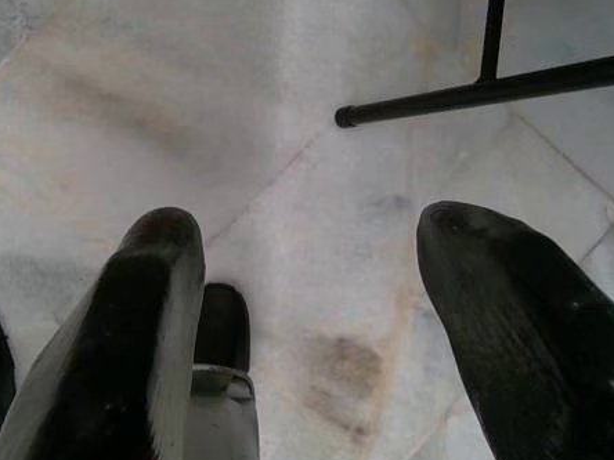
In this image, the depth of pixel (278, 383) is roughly 65 cm.
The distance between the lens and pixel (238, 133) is 64 cm.
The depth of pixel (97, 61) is 62 cm.
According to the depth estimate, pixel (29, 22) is 61 cm from the camera.
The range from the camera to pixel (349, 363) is 66 cm.
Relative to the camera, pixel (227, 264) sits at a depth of 64 cm.
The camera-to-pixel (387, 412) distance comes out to 66 cm.
